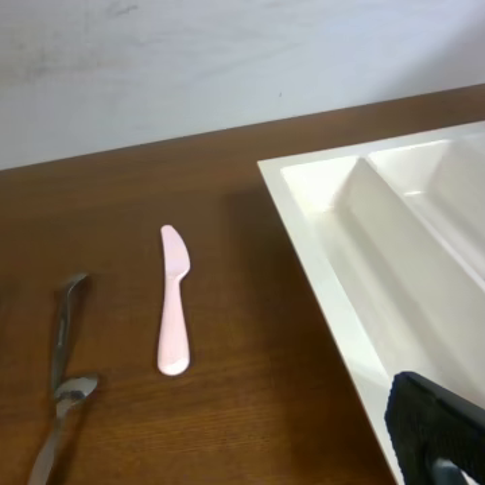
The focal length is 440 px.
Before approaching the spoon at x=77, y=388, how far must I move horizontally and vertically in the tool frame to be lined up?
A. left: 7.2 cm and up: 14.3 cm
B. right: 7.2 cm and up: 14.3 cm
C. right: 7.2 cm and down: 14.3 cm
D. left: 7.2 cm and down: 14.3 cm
D
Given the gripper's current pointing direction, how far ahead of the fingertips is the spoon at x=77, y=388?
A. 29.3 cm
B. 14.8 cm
B
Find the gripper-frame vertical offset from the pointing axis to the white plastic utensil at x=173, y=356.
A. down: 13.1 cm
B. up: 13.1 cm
A
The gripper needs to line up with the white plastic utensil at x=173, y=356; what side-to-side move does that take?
left: 0.8 cm
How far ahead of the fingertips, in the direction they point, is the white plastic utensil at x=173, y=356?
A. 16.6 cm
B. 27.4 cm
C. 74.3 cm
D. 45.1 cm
A
